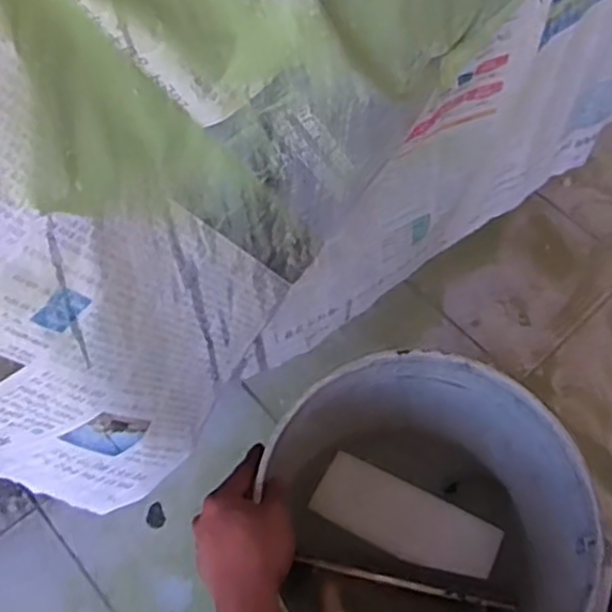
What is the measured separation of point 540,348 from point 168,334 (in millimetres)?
798

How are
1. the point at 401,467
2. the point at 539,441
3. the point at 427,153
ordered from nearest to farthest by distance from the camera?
the point at 427,153 < the point at 539,441 < the point at 401,467

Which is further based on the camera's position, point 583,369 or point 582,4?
point 583,369

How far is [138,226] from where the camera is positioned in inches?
14.67

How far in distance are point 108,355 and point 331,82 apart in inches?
7.50

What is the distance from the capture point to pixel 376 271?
0.654 metres

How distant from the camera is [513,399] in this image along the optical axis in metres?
0.712

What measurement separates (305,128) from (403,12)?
3.69 inches

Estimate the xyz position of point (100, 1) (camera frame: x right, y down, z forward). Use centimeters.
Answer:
(-8.0, -11.8, 28.4)

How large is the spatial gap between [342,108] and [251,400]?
2.286ft

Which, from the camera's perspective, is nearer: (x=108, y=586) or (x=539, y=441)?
(x=539, y=441)

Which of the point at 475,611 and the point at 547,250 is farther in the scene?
the point at 547,250

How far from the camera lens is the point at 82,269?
350 millimetres

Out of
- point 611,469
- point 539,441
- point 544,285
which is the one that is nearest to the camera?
point 539,441

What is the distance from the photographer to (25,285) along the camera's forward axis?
0.336 metres

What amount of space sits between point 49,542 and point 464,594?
508mm

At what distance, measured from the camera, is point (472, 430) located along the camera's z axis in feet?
2.589

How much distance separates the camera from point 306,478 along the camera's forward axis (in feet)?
2.623

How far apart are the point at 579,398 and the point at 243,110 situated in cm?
85.4

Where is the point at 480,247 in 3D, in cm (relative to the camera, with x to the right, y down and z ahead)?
(28.0, -9.3, 117.7)

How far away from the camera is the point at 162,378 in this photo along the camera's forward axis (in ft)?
1.535

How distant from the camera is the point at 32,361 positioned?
0.374 metres

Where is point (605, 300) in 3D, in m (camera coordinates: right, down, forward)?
(0.466, -0.009, 1.146)
